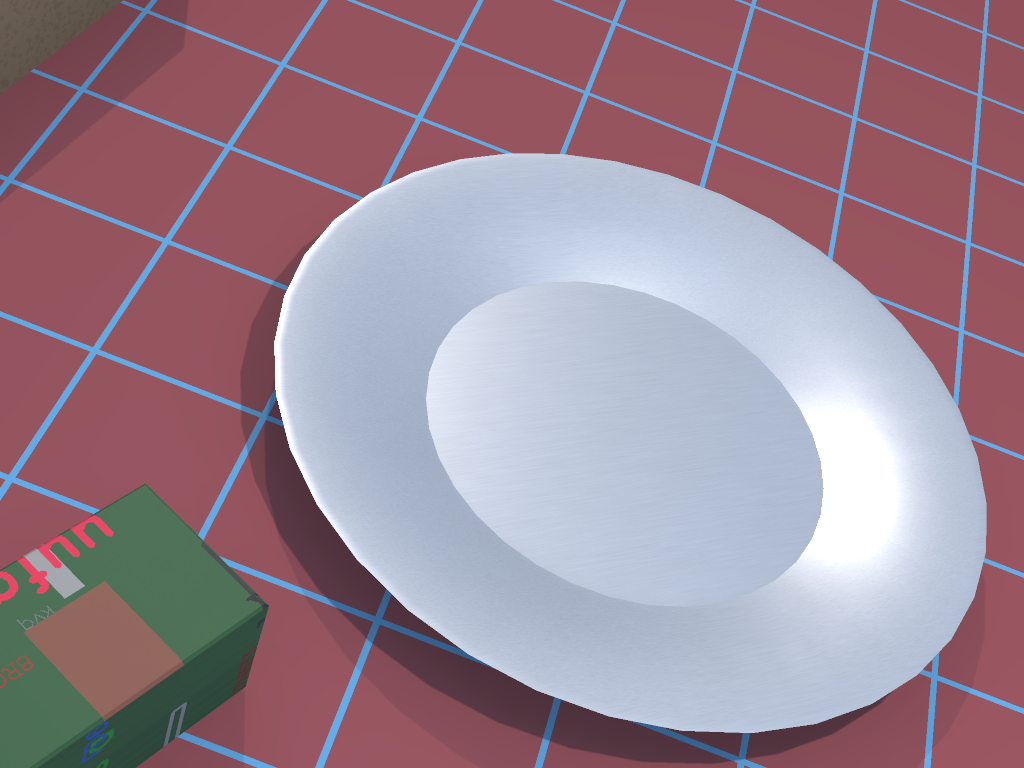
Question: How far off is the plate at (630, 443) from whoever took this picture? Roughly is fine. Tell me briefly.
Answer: About 0.49 m.

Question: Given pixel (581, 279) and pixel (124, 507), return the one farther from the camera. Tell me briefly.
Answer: The farther one is pixel (581, 279).

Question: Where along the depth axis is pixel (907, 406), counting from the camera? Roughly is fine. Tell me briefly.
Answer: 0.52 m.

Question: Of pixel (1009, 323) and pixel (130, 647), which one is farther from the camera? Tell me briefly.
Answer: Pixel (1009, 323) is more distant.

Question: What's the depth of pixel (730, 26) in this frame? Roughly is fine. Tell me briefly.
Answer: About 0.67 m.

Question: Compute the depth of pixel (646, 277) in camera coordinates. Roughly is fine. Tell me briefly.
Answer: Roughly 0.54 m.

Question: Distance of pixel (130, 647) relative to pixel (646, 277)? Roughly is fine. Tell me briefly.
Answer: About 0.24 m.

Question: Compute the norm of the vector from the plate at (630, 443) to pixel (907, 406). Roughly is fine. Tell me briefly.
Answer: Straight line: 0.10 m.

